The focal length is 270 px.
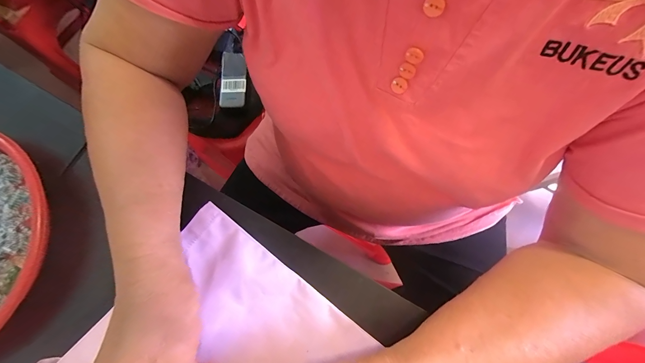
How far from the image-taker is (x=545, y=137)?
0.609 feet

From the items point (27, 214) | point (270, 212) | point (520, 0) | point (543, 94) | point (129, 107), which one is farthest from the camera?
point (270, 212)

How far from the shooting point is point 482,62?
172 millimetres

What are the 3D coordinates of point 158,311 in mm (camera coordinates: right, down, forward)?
(-101, 80, 167)

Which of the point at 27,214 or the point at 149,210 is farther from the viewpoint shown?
the point at 27,214

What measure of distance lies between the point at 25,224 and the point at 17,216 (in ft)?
0.042

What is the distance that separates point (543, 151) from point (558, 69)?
61 millimetres

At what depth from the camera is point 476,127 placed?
0.659ft

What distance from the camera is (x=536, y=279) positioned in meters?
0.213

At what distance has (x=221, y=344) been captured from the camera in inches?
9.39

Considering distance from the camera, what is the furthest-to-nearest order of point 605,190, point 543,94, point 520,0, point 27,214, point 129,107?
point 27,214 → point 129,107 → point 605,190 → point 543,94 → point 520,0

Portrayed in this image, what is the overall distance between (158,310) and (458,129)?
240 millimetres

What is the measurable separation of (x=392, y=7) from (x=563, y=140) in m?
0.144

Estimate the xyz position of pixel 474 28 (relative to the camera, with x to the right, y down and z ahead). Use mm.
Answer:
(91, -92, 163)

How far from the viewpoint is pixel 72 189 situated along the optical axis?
11.46 inches

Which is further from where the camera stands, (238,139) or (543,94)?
(238,139)

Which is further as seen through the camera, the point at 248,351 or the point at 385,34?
the point at 248,351

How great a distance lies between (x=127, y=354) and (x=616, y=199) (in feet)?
1.067

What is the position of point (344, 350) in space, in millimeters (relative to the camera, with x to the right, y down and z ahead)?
(20, 150, 241)

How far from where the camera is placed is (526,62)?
162 mm

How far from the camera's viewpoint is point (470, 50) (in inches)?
6.71

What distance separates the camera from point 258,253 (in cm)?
25.8

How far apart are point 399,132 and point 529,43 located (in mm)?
97
